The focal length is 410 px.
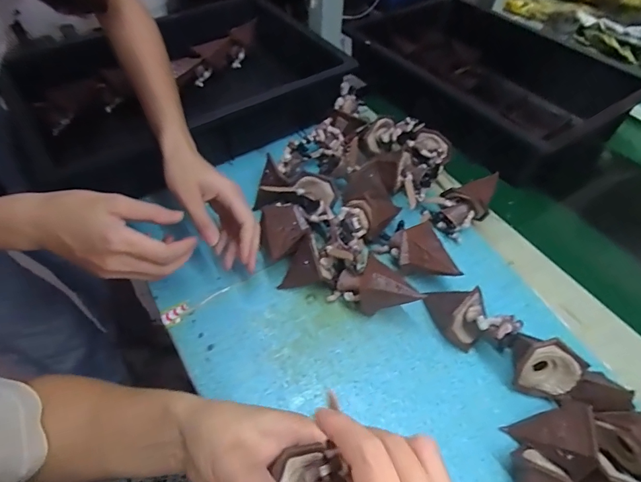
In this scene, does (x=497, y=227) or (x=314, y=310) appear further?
(x=497, y=227)

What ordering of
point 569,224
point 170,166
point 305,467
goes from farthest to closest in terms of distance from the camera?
point 569,224, point 170,166, point 305,467

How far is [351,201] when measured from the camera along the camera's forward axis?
502 millimetres

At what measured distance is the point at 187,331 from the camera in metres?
0.446

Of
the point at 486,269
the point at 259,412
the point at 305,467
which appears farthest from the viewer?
the point at 486,269

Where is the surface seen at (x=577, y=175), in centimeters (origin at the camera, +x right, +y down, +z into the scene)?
(45.7, -11.7, 72.9)

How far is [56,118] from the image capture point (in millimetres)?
602

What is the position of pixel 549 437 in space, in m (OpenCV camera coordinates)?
(0.204, 0.175, 0.370)

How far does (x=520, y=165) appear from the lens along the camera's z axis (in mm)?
615

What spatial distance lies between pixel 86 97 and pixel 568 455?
0.776 meters

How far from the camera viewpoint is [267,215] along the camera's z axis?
488 mm

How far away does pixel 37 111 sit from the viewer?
60.6 cm

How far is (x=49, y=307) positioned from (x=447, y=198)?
2.321ft

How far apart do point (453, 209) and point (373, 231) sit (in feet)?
0.368

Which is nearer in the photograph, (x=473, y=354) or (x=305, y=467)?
(x=305, y=467)

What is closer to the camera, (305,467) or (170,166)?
(305,467)

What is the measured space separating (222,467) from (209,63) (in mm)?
640

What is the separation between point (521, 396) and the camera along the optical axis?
0.417 meters

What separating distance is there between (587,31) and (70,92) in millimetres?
1068

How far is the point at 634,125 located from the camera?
0.769 m

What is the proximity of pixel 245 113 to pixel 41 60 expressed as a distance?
1.144 feet

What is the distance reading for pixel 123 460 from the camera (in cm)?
31.0

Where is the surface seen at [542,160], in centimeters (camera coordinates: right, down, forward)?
(31.6, -11.4, 58.4)
